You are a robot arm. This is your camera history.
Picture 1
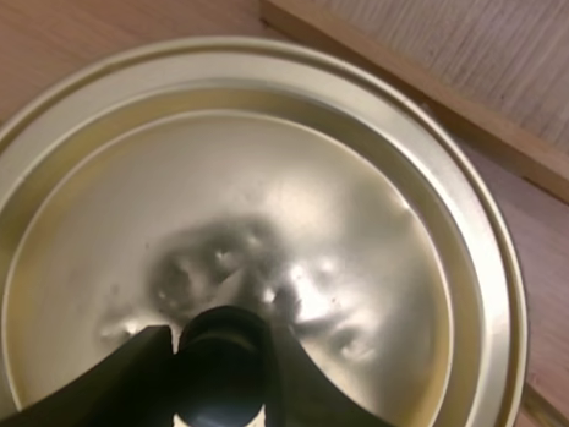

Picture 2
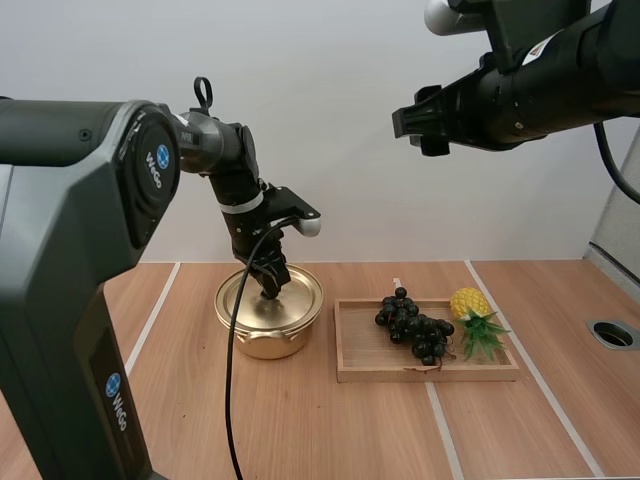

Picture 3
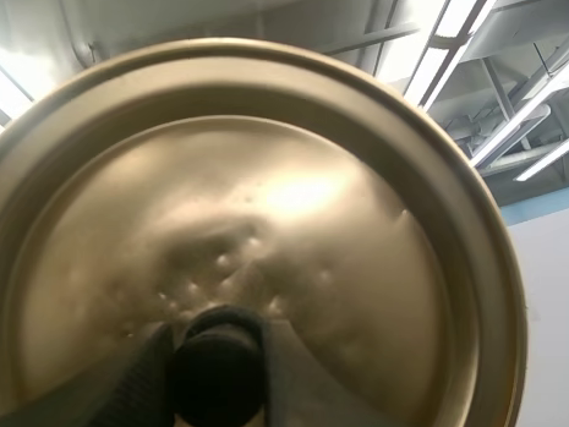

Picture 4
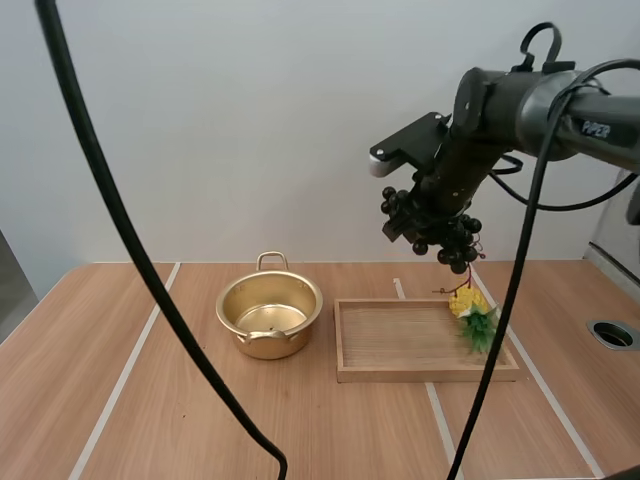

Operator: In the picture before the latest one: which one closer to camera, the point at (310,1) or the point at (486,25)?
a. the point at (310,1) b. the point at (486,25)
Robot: a. the point at (310,1)
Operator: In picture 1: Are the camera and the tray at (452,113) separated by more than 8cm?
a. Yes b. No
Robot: a. Yes
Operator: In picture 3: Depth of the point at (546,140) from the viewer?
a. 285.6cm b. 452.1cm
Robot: b. 452.1cm
